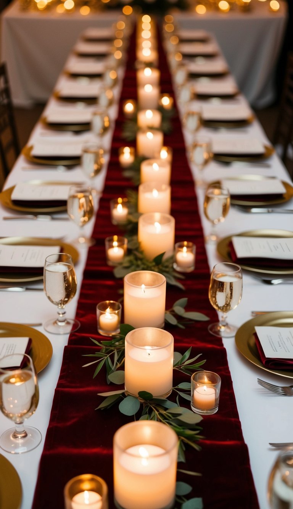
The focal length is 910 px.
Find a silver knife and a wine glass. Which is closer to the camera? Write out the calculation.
Silver knife: pixel (35, 218), depth: about 321.2 cm
Wine glass: pixel (60, 290), depth: about 247.7 cm
Depths: 247.7 < 321.2
Answer: wine glass
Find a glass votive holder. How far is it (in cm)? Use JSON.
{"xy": [149, 361], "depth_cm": 219.4}
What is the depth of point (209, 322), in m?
2.610
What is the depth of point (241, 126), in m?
4.257
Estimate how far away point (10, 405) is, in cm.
208.5
